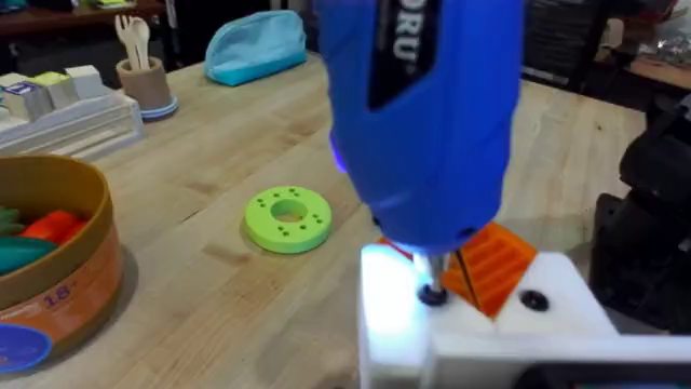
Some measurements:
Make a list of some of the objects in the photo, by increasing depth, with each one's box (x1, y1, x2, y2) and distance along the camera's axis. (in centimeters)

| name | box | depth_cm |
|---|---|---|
| orange bucket | [0, 156, 123, 373] | 24.5 |
| red toy vegetable | [19, 211, 82, 244] | 30.0 |
| green ring | [244, 186, 333, 254] | 41.8 |
| small box | [4, 81, 53, 121] | 42.0 |
| small box | [29, 72, 78, 109] | 45.2 |
| white plastic tray | [0, 92, 144, 160] | 46.9 |
| small box | [66, 65, 110, 99] | 47.3 |
| brown cup | [117, 57, 172, 110] | 53.6 |
| wooden utensil | [131, 17, 150, 70] | 54.3 |
| wooden utensil | [114, 15, 140, 70] | 54.6 |
| blue coaster | [141, 96, 178, 120] | 55.4 |
| light blue pouch | [204, 11, 307, 86] | 69.9 |

